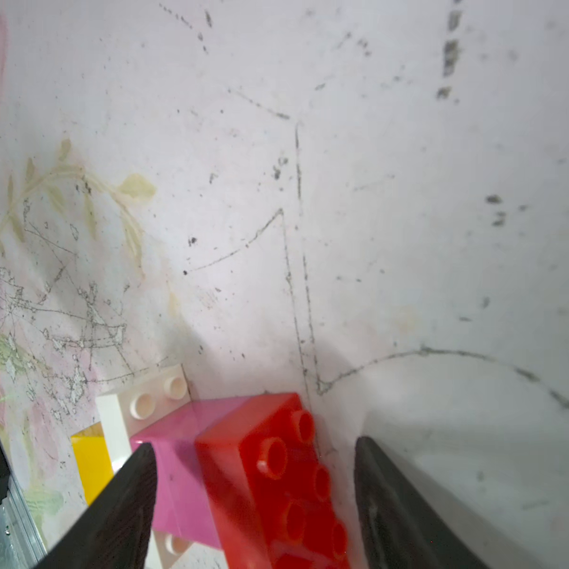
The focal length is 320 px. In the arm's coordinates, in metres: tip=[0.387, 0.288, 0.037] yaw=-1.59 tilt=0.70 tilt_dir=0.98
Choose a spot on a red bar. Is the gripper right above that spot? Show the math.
Red bar: pixel (272, 472)
Spot straight below the gripper: (253, 460)
Gap right in the image ≈ 0.011 m
Gap up in the image ≈ 0.004 m
Image right, in the arm's axes = (cos(yaw), sin(yaw)) = (cos(-1.59), sin(-1.59)) = (-0.019, -1.000)
Image up, in the arm's axes = (-sin(yaw), cos(yaw)) = (1.000, -0.019)
Move = gap right × image right + gap up × image up = 0.011 × (-0.019, -1.000) + 0.004 × (1.000, -0.019) = (0.004, -0.011) m
Goal = tip + move = (0.387, 0.288) + (0.004, -0.011) = (0.391, 0.277) m
Distance to move = √(0.004² + (-0.011)²) = 0.012 m
Lined up (within 0.02 m)? 0.012 < 0.02, so yes
